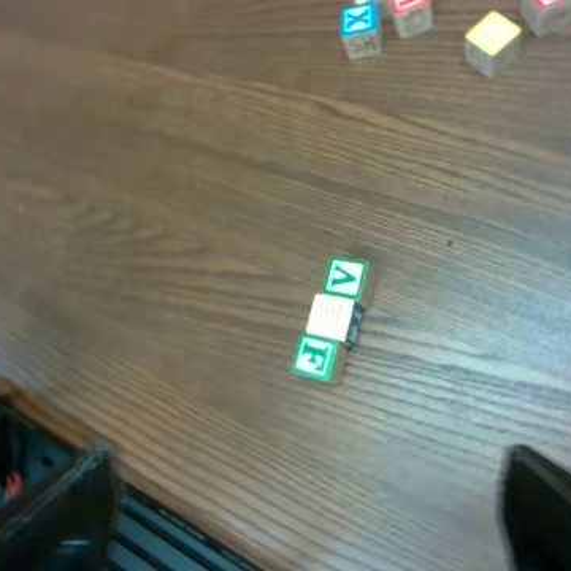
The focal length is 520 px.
Question: If the image were rotated 90 degrees counterclockwise, would the whitish block seen at (411,29) be above or below the numeral cube seen at (319,356)?
Answer: above

Question: If you edit the photo so the numeral cube seen at (319,356) and the whitish block seen at (411,29) trade places, would the numeral cube seen at (319,356) then be on the right or left of the whitish block seen at (411,29)?
Answer: right

